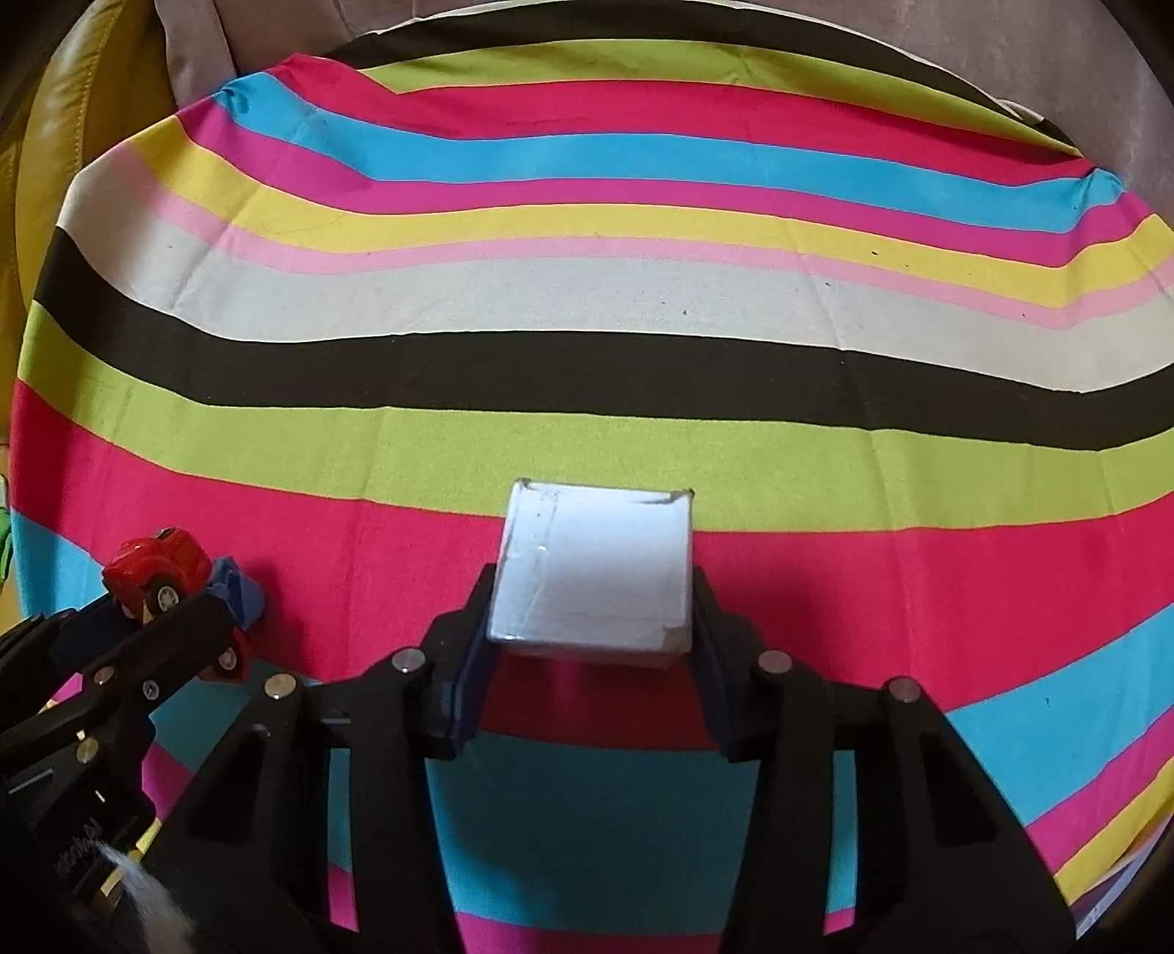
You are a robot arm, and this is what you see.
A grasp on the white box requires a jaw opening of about 43 mm.
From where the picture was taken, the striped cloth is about 213 mm away.
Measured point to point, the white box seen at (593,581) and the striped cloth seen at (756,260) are 197 mm apart.
